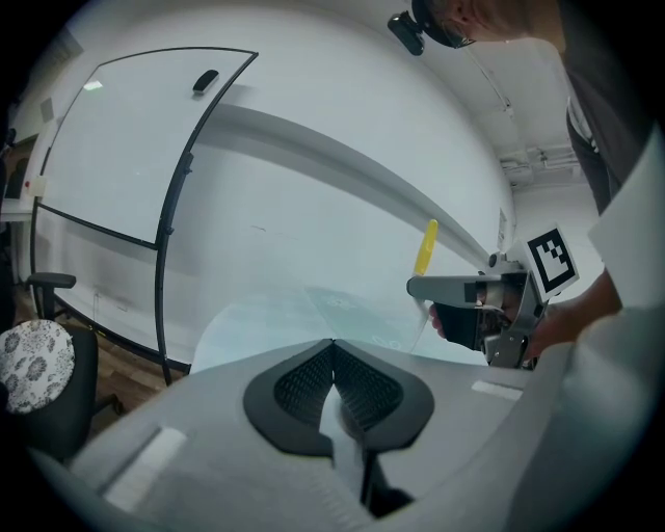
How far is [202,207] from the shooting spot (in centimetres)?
66.1

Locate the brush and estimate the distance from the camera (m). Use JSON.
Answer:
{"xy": [426, 248], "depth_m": 0.182}

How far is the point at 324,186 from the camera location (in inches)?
34.93

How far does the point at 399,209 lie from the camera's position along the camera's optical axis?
3.622 feet

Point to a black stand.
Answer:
(166,216)

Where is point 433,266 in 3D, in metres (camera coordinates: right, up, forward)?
(0.952, -0.031, 1.329)

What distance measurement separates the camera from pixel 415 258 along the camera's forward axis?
121.8cm

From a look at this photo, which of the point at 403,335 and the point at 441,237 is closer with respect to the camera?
the point at 403,335

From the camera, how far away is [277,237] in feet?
2.713

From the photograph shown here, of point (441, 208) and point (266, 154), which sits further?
point (441, 208)

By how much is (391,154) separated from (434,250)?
3.102 feet

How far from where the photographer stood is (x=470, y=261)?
5.348ft

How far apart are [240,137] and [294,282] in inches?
35.72

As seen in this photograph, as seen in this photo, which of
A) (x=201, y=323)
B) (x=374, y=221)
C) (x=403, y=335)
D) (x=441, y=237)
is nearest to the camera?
(x=403, y=335)

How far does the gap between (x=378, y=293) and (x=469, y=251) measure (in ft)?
4.893

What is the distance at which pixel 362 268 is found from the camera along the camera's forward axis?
41.02 inches

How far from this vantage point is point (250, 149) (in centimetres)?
70.8

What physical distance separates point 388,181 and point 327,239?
1.919 feet

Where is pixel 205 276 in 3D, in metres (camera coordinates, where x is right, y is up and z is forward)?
(-0.687, -0.074, 0.706)
